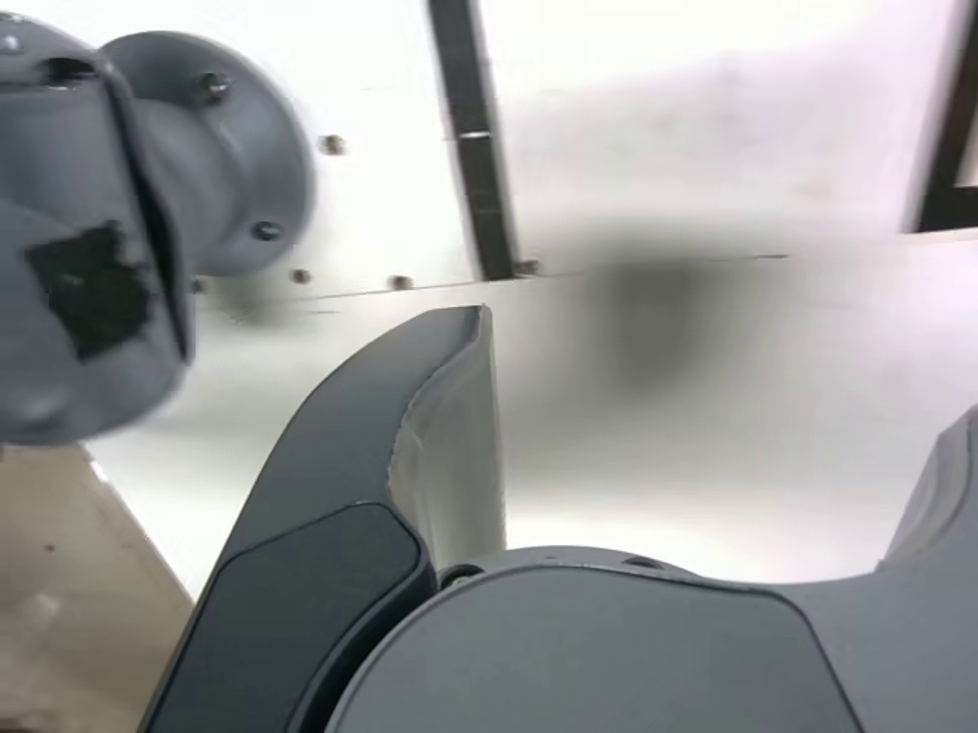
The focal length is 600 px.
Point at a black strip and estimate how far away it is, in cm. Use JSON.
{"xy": [456, 26], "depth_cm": 22.8}
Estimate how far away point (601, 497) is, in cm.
36.5
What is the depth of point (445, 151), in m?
0.256
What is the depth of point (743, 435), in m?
0.326
